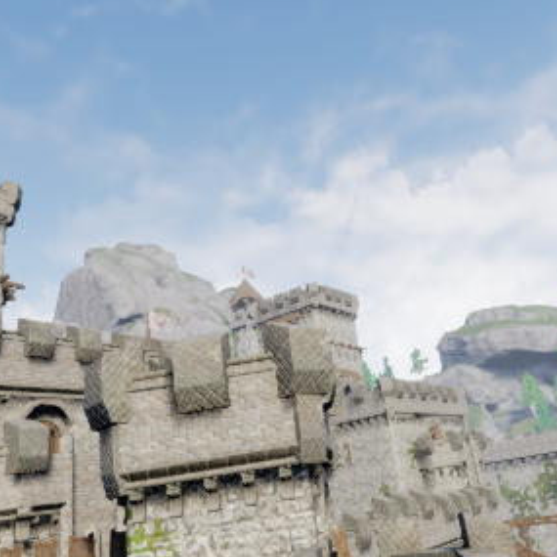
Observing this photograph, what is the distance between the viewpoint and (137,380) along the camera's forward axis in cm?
1795

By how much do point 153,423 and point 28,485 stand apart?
12.8 m

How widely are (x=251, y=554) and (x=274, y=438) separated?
2910 millimetres

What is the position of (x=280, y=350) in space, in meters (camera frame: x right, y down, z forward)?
(0.13, 1.96, 17.29)

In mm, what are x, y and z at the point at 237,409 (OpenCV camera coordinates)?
(-1032, 3511, 17212)

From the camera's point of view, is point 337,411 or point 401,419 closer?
point 337,411

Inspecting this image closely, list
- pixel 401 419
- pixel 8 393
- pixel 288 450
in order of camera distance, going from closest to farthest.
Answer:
pixel 288 450 → pixel 8 393 → pixel 401 419

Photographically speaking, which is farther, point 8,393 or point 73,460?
point 8,393

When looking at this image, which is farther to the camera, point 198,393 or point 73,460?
point 73,460

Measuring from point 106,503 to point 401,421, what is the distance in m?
43.0

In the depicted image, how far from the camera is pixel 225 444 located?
55.6ft

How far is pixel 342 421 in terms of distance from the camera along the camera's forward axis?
68691mm

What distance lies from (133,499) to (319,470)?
4.93m

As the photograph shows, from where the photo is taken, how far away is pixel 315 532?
54.4ft

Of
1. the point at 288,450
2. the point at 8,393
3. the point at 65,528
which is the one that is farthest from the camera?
the point at 8,393

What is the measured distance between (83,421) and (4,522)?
8.77 meters

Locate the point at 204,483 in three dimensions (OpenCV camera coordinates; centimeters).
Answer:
(-187, 535, 1686)

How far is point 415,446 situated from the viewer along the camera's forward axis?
67.8m

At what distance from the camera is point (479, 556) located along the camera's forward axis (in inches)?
639

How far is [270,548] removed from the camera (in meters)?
16.5

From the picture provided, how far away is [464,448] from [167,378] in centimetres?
5834

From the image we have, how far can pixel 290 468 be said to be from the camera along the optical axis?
54.7 feet

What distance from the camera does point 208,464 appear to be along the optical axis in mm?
16891
